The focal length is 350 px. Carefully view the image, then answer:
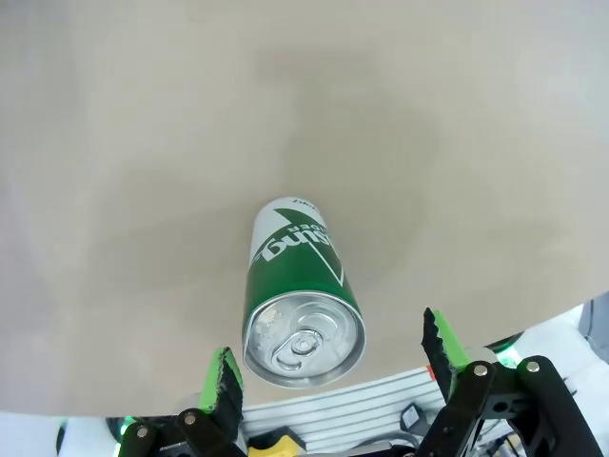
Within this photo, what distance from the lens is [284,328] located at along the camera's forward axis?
0.128 m

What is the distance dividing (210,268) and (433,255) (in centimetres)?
18.2

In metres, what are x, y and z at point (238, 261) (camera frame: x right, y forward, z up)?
(-0.052, 0.261, -0.020)

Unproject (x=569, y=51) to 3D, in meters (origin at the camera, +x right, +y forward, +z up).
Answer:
(0.238, 0.213, 0.165)

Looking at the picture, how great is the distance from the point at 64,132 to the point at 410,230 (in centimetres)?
28.2

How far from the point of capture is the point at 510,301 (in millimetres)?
307

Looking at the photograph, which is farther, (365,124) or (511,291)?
(511,291)

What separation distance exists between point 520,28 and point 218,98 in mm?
247

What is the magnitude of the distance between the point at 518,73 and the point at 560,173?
0.348ft

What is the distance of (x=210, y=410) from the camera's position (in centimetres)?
9.2

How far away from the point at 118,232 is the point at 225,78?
5.60 inches

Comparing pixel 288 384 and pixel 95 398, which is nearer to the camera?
pixel 288 384

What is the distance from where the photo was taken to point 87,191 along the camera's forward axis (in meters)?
0.227

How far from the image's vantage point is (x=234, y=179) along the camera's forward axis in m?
0.237

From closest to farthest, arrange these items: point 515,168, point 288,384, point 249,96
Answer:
point 288,384
point 249,96
point 515,168

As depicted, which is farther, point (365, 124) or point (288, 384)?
point (365, 124)

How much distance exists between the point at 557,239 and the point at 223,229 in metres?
0.317

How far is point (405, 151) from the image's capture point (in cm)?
24.0

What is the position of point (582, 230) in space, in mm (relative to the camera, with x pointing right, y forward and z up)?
(297, 285, 4)

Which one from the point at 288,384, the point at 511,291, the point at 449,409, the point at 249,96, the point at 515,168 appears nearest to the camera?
the point at 449,409

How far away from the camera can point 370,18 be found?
20.1 centimetres

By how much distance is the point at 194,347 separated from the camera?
0.950 feet

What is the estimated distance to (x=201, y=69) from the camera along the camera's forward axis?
0.675 ft
